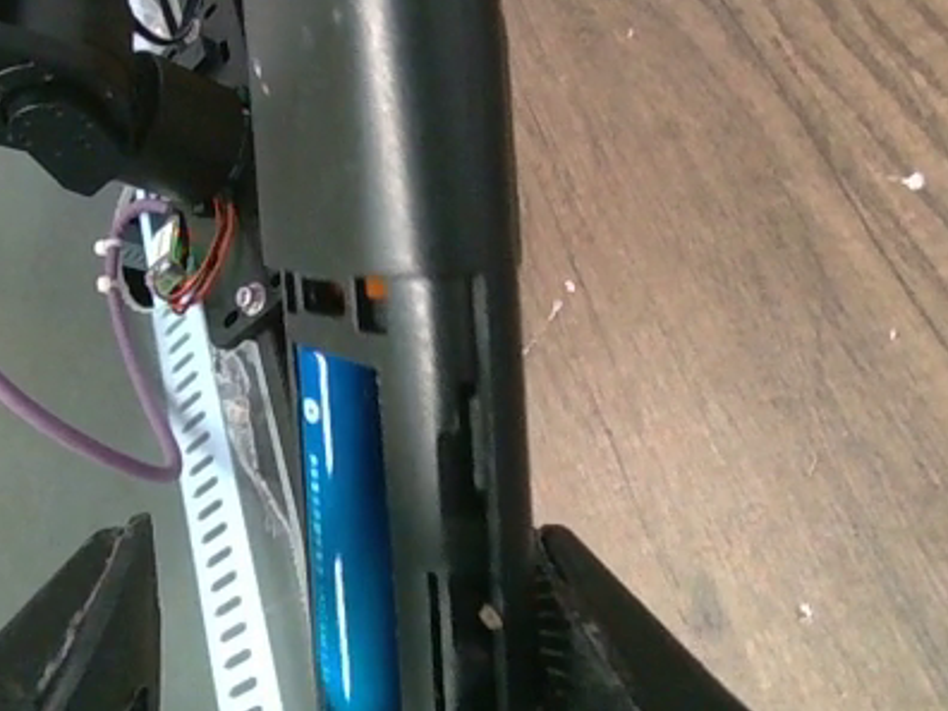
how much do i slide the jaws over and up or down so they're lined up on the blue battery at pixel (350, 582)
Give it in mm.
Left 2mm and up 11mm.

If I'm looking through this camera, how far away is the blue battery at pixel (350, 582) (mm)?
Roughly 81mm.

